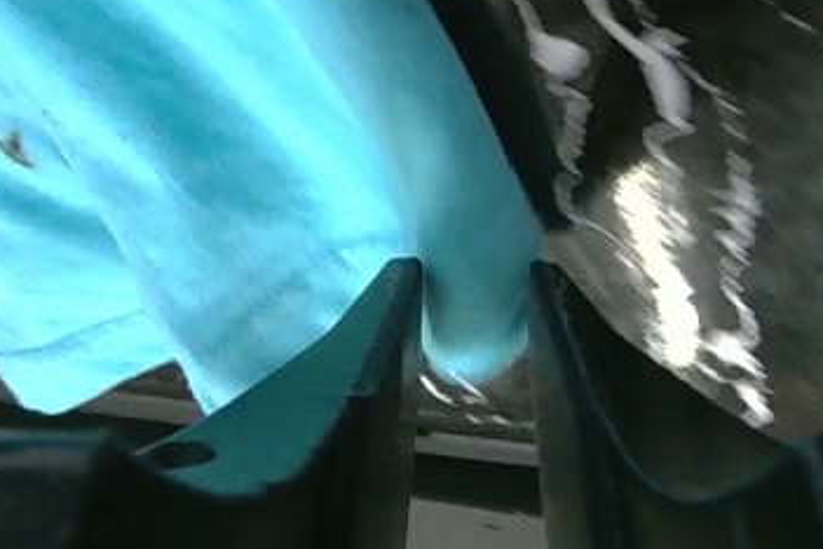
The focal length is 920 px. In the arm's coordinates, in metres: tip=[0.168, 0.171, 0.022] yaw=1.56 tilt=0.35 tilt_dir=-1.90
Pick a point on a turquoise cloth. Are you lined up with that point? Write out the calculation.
Turquoise cloth: pixel (76, 38)
Going straight down, the gripper lands at: (478, 270)
Error right in the image ≈ -0.069 m
Error up in the image ≈ 0.029 m
Image right, in the arm's axes = (cos(yaw), sin(yaw)) = (cos(1.56), sin(1.56)) = (0.011, 1.000)
Image up, in the arm's axes = (-sin(yaw), cos(yaw)) = (-1.000, 0.011)
Move = error right × image right + error up × image up = -0.069 × (0.011, 1.000) + 0.029 × (-1.000, 0.011) = (-0.030, -0.069) m
Goal = tip + move = (0.168, 0.171) + (-0.030, -0.069) = (0.138, 0.102) m
Length of the move = √((-0.030)² + (-0.069)²) = 0.075 m
Lined up (within 0.02 m)? 0.075 ≥ 0.02, so no
